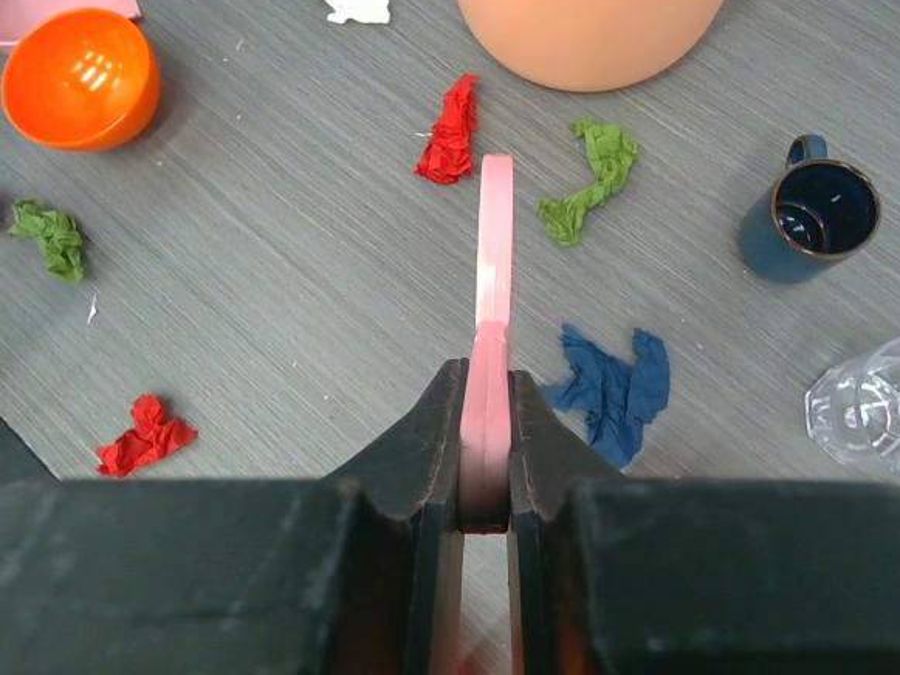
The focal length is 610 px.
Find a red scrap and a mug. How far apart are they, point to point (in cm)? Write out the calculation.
Red scrap: at (451, 130), depth ≈ 45.3 cm
Mug: at (809, 219), depth ≈ 41.3 cm
Offset in the image plane ≈ 25.8 cm
Depth offset = 45.3 - 41.3 = 4.0 cm
Distance = sqrt(offset in the image plane^2 + depth offset^2) = sqrt(25.8^2 + 4.0^2) = 26.1 cm
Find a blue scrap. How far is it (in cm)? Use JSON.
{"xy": [615, 381], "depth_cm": 41.1}
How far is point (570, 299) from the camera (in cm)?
43.4
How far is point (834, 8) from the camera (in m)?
0.467
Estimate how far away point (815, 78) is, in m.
0.456
